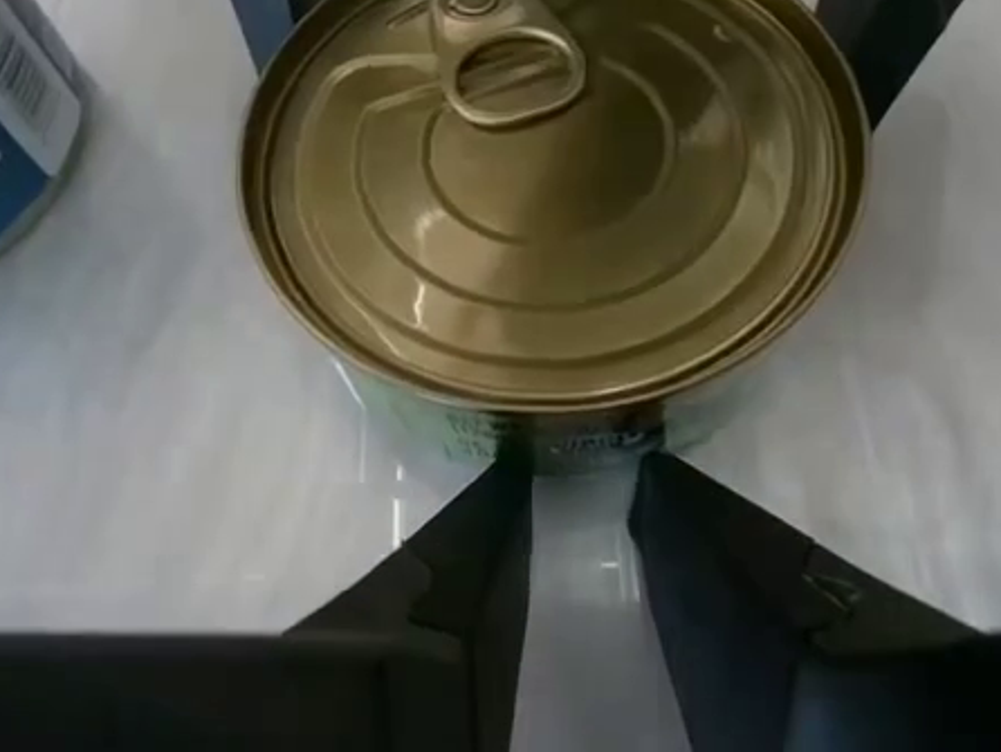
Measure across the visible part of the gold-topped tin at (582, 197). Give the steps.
Real span: about 7.5 cm
Edge pixels: (243, 197), (860, 197)
Span in pixels = 860 - 243 = 617 px
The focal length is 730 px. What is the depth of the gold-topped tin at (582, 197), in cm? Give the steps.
Distance = focal length * real span / span in pixels = 730 * 7.5 / 617 = 8.9 cm
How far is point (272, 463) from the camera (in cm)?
11.4
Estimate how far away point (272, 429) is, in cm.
11.6
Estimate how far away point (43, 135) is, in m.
0.131
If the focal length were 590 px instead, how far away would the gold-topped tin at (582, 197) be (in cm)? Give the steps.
Distance = focal length * real span / span in pixels = 590 * 7.5 / 617 = 7.2 cm
